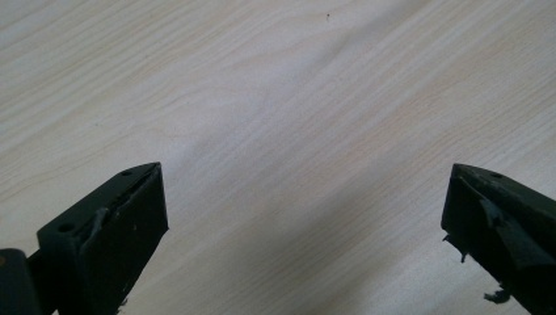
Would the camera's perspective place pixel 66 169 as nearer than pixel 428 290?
No

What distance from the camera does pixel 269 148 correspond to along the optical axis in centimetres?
14.6

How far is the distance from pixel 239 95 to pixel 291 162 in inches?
1.83

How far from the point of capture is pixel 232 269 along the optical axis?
13.6cm

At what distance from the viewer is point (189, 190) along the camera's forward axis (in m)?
0.145

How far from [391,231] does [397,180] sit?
0.025 m

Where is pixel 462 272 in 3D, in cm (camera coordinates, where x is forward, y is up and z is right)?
(12.8, -5.2, 8.4)

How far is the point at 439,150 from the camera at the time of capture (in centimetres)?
14.0

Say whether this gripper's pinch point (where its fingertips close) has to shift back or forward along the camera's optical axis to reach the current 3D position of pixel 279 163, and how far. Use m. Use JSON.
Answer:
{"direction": "forward", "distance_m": 0.031}

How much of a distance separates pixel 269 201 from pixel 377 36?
107mm

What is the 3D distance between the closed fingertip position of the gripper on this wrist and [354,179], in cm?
3.8

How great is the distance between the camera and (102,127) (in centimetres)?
15.6

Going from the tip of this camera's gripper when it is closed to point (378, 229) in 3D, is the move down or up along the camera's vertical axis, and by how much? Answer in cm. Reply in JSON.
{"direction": "down", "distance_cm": 2.7}

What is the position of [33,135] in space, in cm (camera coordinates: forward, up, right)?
(15.8, 1.2, -13.7)

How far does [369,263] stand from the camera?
132 mm

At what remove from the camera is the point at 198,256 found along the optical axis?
0.454 feet

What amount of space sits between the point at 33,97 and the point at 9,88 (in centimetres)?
1.7

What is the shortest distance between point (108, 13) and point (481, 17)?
8.46 inches

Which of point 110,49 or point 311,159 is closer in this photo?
point 311,159

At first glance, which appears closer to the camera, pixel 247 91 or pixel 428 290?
pixel 428 290

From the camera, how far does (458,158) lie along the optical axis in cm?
13.8

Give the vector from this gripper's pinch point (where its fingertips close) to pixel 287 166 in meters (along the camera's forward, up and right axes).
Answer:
(0.030, 0.003, -0.005)

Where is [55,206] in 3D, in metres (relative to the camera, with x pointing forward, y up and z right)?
(0.149, -0.026, -0.117)

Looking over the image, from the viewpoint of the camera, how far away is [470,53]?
0.149 meters

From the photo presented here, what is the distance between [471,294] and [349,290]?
0.176 ft
